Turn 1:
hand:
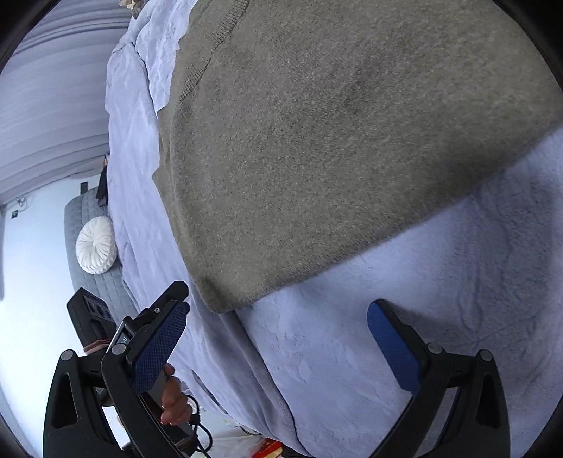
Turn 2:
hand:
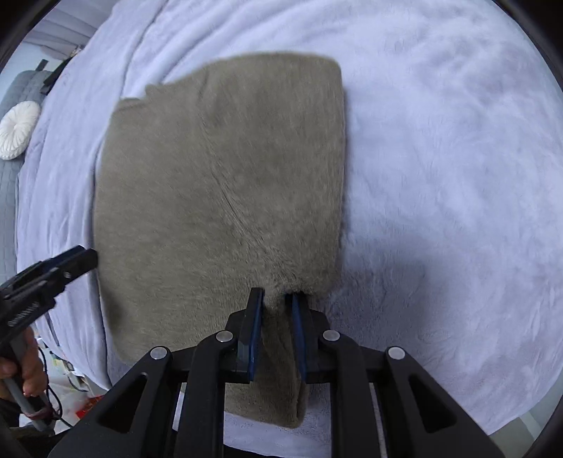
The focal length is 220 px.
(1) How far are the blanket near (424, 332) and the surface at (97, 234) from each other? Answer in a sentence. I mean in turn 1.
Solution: A string stretched from the blanket near (424, 332) to the surface at (97, 234) would measure 158.2 cm.
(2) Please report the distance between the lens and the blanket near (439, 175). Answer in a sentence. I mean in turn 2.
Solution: By my estimate, the blanket near (439, 175) is 11.0 cm from the camera.
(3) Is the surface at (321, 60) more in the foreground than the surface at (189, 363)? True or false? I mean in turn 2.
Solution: false
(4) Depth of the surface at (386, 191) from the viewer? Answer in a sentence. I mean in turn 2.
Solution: The depth of the surface at (386, 191) is 12.1 cm.
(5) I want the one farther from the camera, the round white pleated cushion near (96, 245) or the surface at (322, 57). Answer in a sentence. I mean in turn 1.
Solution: Seen from the camera, of the round white pleated cushion near (96, 245) and the surface at (322, 57) the further one is the round white pleated cushion near (96, 245).
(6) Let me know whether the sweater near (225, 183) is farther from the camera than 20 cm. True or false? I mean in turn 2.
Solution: false
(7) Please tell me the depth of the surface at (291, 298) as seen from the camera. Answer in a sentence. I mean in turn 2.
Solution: The surface at (291, 298) lies at roughly 11.1 cm from the camera.
